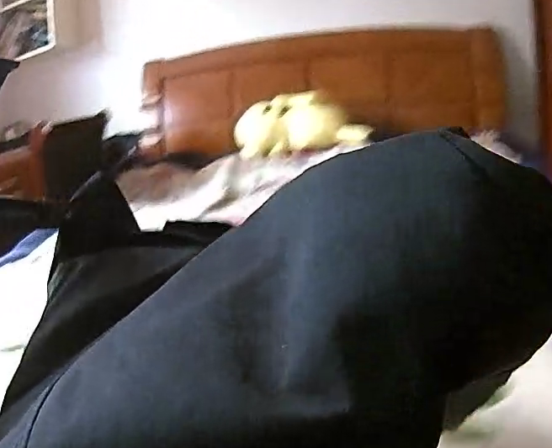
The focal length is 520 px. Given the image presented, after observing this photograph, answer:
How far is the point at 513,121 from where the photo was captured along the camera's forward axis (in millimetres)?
1941

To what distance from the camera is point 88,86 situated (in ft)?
7.354

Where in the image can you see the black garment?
[277,338]

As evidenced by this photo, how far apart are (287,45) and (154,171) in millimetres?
706

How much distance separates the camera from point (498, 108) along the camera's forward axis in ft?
6.374

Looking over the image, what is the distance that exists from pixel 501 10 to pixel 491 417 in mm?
1941

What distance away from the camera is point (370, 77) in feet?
6.628

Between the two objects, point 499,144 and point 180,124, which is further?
point 180,124

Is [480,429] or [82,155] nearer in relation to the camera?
[480,429]

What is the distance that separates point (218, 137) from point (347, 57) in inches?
23.35

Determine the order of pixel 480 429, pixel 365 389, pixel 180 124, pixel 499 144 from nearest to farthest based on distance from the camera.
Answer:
pixel 365 389, pixel 480 429, pixel 499 144, pixel 180 124

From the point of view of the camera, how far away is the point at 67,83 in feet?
7.398

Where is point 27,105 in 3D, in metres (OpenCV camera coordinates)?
(-1.154, -0.590, 2.303)

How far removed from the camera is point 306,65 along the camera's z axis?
2060 millimetres

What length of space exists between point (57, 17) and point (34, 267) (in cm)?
142.2

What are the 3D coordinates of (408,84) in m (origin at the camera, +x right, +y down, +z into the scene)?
(0.489, -0.548, 1.997)

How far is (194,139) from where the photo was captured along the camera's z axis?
219.5 cm

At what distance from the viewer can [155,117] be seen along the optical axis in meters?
2.211
